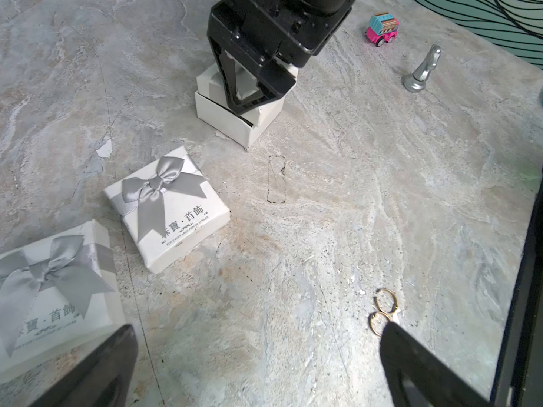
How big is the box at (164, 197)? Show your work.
Actual size ≈ 7.6 cm
Opposite edges: (146, 165), (193, 247)
Apparent size = √((193 - 146)² + (247 - 165)²) = 95 px
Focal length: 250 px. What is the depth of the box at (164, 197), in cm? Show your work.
Distance = focal length × actual size / apparent size = 250 × 7.6 / 95 = 20.0 cm
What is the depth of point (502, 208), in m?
0.284
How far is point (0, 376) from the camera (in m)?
0.149
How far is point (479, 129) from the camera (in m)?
0.335
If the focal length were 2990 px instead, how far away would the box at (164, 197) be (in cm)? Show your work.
Distance = focal length × actual size / apparent size = 2990 × 7.6 / 95 = 239.2 cm
